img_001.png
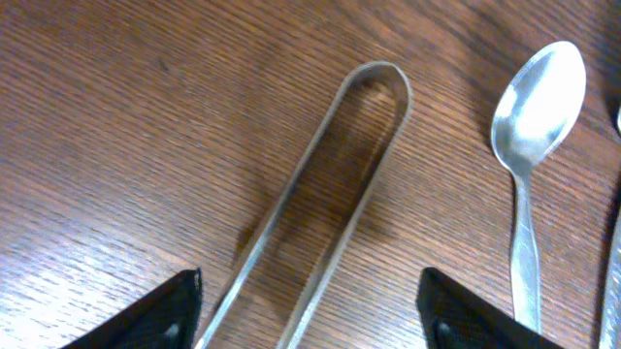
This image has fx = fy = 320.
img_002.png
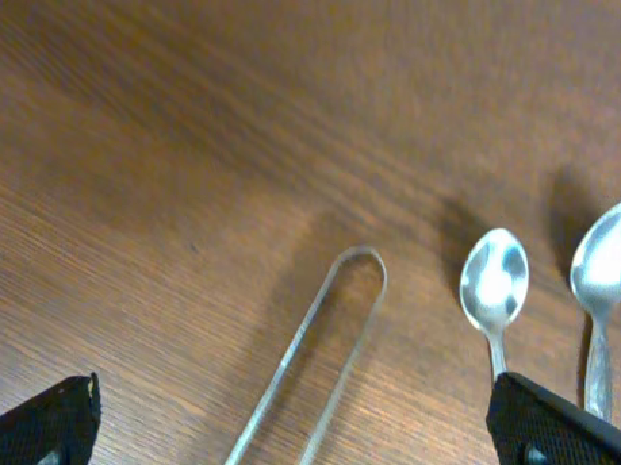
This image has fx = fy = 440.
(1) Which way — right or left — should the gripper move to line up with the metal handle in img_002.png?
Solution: Right
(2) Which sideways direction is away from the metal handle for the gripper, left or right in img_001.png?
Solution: Left
